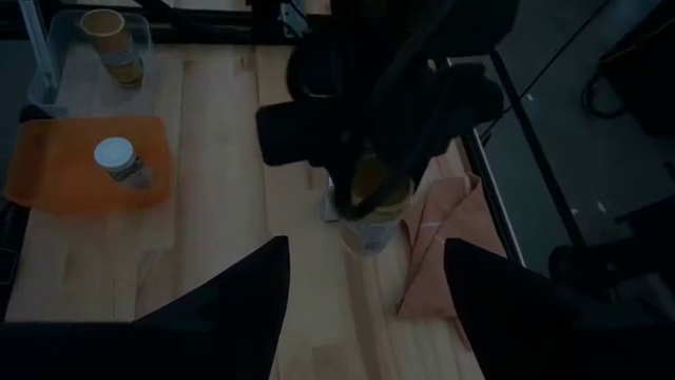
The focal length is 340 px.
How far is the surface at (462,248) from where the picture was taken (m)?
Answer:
0.095 m
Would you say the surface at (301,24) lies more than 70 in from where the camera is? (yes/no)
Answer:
no
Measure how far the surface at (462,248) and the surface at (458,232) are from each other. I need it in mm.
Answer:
509 mm
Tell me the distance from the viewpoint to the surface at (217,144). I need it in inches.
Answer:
23.2 in
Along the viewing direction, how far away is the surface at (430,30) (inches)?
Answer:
6.1 in
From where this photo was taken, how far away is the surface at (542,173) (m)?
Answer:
1.791 m
